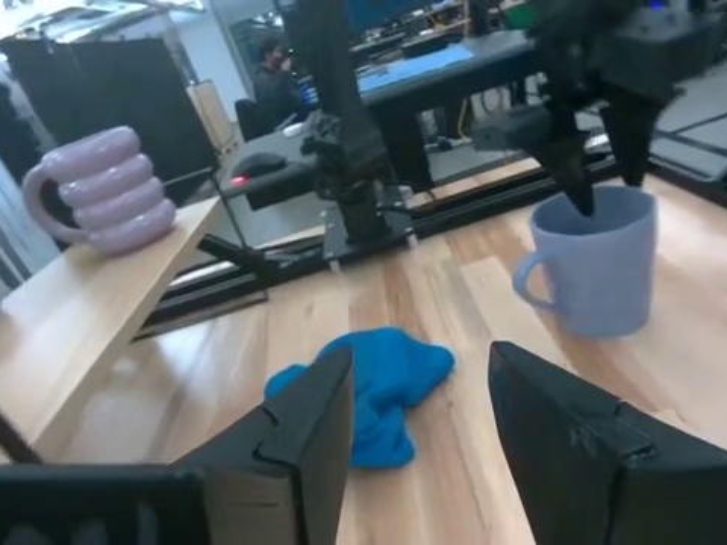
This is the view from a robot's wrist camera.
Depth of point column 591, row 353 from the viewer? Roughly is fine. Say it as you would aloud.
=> three hundred seventy-three millimetres
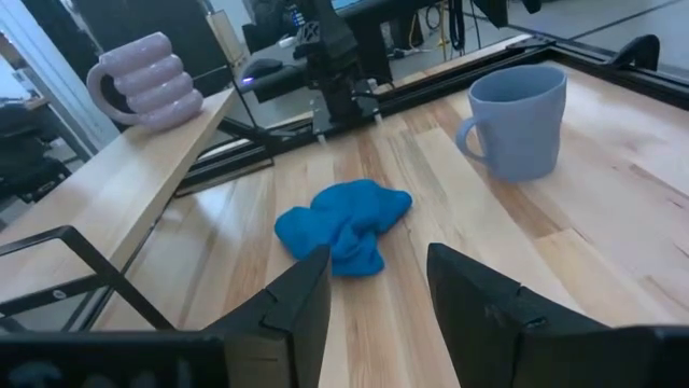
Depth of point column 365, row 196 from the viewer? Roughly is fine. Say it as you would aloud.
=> three hundred ninety-two millimetres
